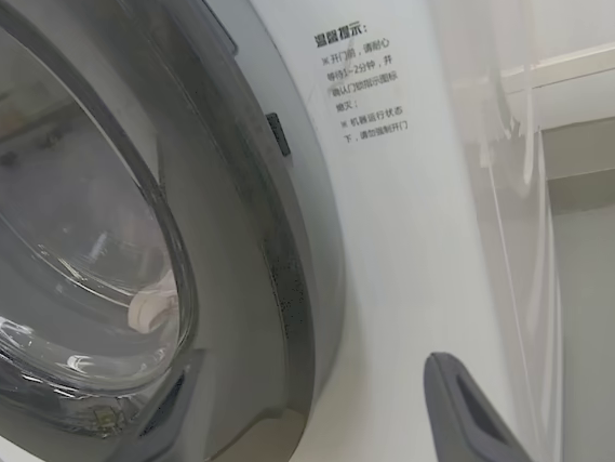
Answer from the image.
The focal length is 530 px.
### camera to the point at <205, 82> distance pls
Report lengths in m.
It's 0.196 m away.

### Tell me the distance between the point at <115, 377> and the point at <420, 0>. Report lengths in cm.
That's roughly 34.6 cm.

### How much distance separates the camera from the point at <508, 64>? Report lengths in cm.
Roughly 36.8 cm from the viewpoint.

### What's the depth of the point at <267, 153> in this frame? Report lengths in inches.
8.1 in, roughly.

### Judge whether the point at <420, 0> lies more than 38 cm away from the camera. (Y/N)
N

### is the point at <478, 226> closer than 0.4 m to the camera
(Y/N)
Y

